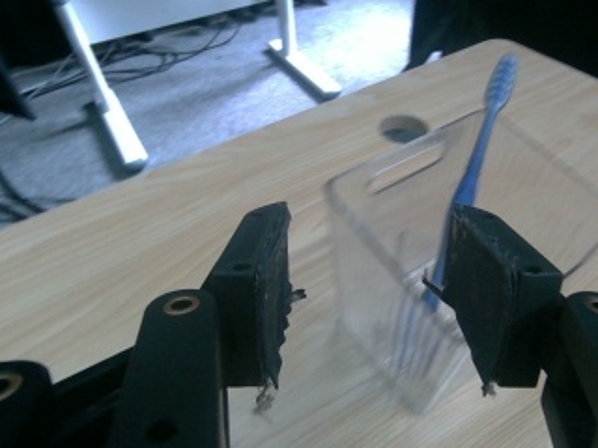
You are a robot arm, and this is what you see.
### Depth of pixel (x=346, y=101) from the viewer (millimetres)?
439 mm

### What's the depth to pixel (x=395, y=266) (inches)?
6.2 in

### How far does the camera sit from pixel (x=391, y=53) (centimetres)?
175.6 cm

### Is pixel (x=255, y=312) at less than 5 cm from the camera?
no

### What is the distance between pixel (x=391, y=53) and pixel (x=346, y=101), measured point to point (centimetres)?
150.0 cm

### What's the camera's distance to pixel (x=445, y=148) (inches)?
8.4 in

